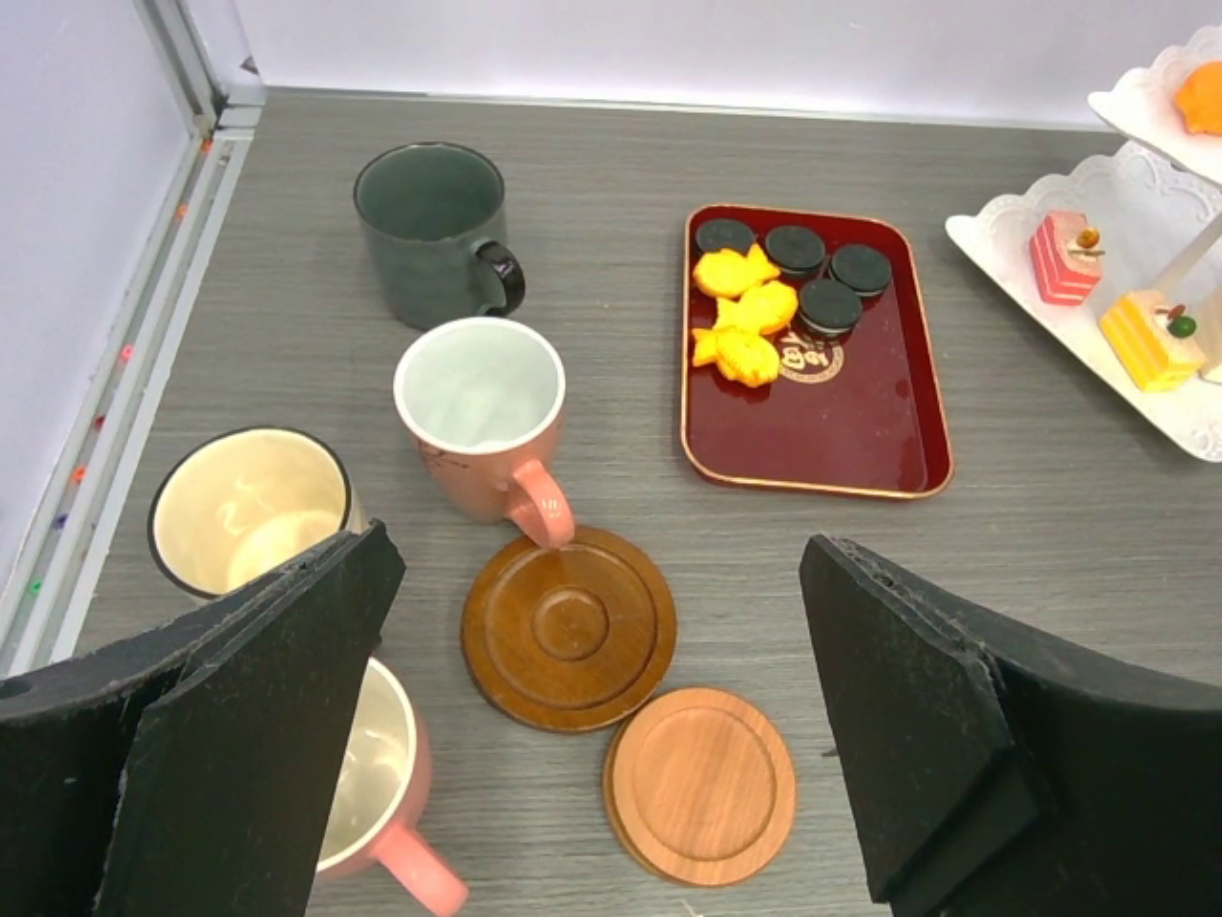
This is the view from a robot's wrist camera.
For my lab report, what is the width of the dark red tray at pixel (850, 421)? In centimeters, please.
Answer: 16.8 centimeters
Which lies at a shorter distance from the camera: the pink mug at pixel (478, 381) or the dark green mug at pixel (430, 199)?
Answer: the pink mug
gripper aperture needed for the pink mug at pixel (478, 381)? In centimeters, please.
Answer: 6.6 centimeters
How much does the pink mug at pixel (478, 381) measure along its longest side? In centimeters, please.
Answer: 10.8 centimeters
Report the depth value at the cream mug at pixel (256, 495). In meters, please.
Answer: 0.380 meters
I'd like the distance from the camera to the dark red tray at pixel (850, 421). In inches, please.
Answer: 19.0 inches
